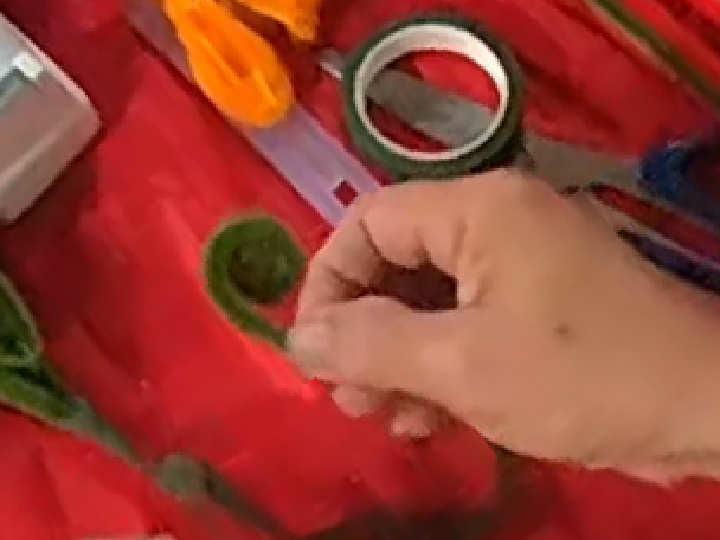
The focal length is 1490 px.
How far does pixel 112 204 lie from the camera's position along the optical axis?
0.482m

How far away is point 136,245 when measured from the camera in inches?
18.82

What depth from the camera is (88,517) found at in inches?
17.72

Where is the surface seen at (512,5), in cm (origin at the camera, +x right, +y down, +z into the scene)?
(5.0, -8.7, 48.6)

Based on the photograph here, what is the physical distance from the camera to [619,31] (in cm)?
47.6

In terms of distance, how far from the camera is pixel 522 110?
1.560ft

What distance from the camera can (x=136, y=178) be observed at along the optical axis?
0.484 meters

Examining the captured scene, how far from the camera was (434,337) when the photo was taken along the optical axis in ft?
1.185

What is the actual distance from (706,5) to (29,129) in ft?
0.708

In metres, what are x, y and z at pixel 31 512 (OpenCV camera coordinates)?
(-0.098, 0.073, 0.452)

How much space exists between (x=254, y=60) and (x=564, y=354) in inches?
6.99

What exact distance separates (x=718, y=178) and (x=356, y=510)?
0.506 ft

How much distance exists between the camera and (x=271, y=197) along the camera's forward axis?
47.8cm

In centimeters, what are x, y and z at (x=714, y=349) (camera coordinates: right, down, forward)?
(8.2, 1.8, 33.8)

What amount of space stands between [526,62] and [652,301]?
0.519ft

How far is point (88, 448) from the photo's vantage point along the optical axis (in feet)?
1.475
